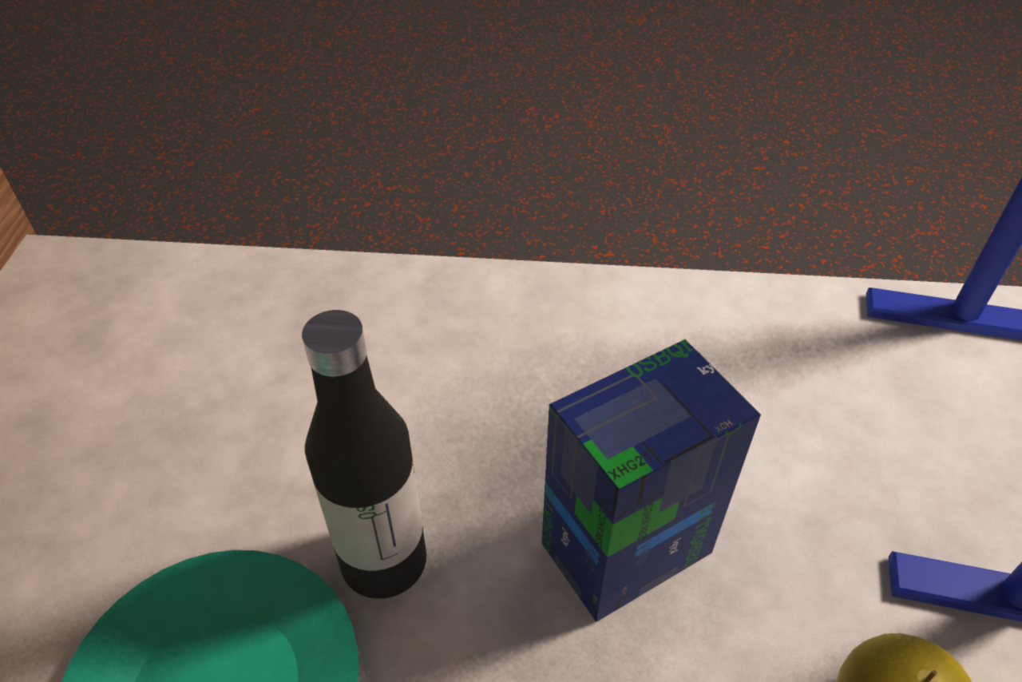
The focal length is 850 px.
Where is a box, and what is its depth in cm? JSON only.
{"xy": [642, 474], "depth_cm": 44.9}
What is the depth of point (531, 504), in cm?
62.1
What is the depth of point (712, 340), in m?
0.73
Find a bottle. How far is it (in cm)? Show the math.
Location: (361, 463)
Opposite edges: (308, 462), (409, 446)
Span in the image = √((409 - 308)² + (462 - 446)²) = 102 px
Actual span ≈ 5.7 cm
Depth = focal length × actual span / span in the image = 850 × 5.7 / 102 = 47.5 cm
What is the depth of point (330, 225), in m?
1.79
